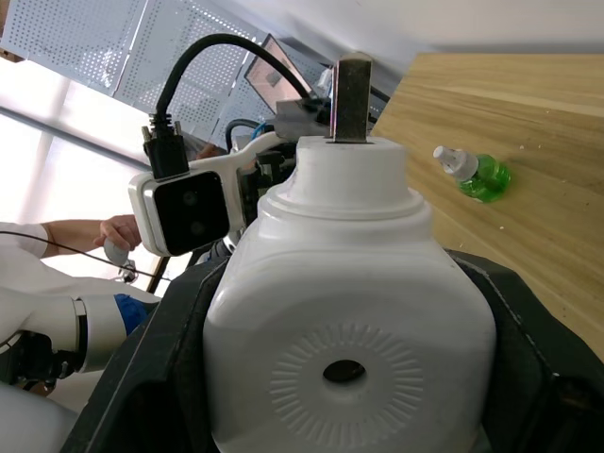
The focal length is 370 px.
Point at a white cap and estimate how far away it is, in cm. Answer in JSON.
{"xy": [460, 164], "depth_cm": 36.3}
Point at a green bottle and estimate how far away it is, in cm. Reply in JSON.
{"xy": [483, 178], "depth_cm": 36.8}
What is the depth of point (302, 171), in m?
0.073
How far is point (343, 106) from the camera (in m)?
0.077
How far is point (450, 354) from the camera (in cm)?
6.7
